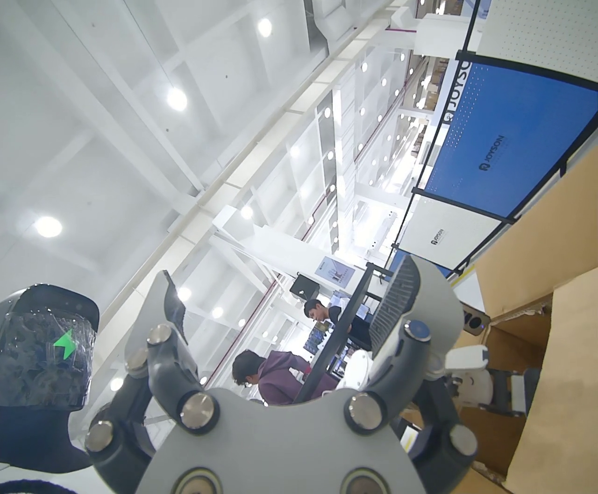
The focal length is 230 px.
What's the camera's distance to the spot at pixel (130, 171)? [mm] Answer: about 2957 millimeters
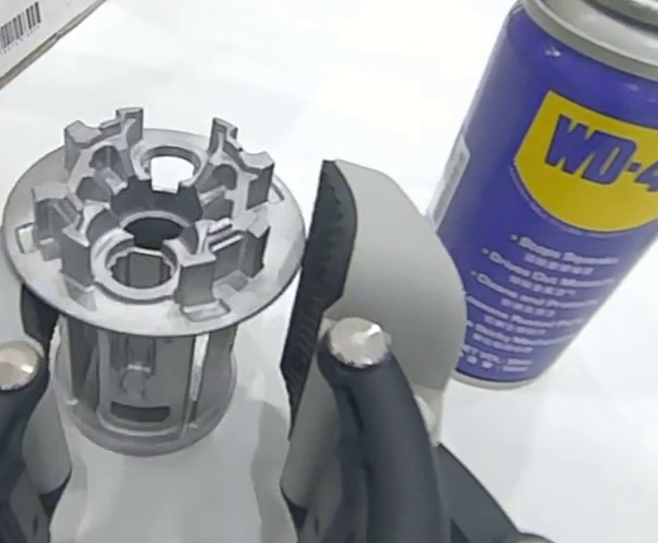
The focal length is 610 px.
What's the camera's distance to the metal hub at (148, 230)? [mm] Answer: about 107 millimeters
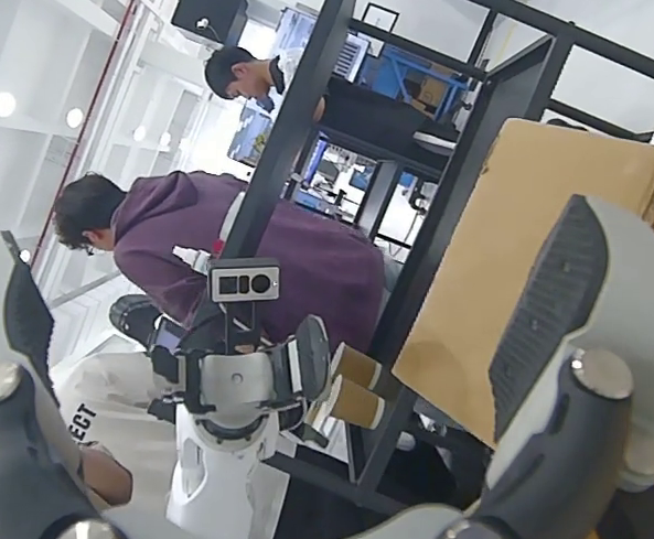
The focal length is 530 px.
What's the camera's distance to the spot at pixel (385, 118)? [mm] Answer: about 1655 millimeters
